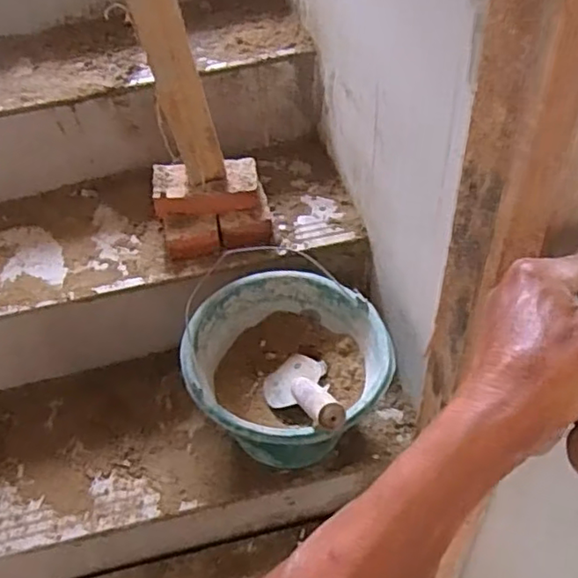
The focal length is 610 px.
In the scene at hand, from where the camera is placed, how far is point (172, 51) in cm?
74.9

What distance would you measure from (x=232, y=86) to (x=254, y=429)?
0.562 meters

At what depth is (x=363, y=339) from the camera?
2.784ft

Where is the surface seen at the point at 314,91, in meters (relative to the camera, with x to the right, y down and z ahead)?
(0.043, -0.340, 1.046)

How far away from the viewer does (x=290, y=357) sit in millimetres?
903

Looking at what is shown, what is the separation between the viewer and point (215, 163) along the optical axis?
0.882 metres

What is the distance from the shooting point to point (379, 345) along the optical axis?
81.4cm

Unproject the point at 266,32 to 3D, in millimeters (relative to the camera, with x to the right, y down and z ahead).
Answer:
(-40, -439, 1034)

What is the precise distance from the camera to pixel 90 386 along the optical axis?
0.973 metres

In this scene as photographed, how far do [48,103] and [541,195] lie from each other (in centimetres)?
79.8

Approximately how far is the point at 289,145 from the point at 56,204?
16.62 inches

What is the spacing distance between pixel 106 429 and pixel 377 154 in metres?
0.561

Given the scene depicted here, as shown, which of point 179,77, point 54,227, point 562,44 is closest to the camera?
point 562,44

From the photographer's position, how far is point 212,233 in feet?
2.996

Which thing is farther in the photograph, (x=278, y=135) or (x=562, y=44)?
(x=278, y=135)

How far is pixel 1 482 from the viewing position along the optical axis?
0.861 m

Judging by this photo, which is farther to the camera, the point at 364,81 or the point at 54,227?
the point at 54,227

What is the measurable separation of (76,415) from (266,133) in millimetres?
566

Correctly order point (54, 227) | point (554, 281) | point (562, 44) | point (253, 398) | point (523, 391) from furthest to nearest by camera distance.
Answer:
1. point (54, 227)
2. point (253, 398)
3. point (562, 44)
4. point (554, 281)
5. point (523, 391)

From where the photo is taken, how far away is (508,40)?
0.405 meters

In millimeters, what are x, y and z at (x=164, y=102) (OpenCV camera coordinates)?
(-165, -248, 794)

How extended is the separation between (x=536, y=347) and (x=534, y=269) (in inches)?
2.19

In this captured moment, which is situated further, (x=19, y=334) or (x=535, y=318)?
(x=19, y=334)
